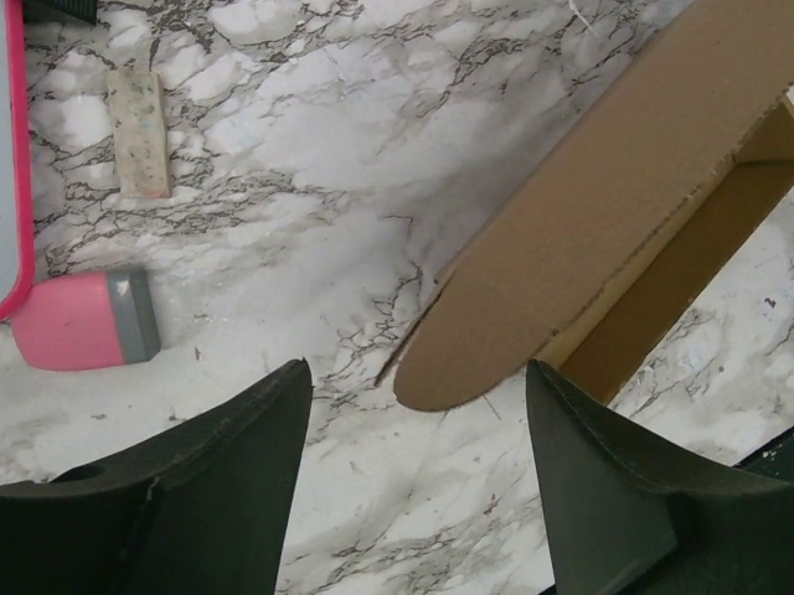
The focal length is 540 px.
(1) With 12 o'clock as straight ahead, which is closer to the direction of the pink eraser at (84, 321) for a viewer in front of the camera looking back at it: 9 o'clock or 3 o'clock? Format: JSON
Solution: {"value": "3 o'clock"}
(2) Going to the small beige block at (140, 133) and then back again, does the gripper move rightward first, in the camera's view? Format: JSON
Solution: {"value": "no"}
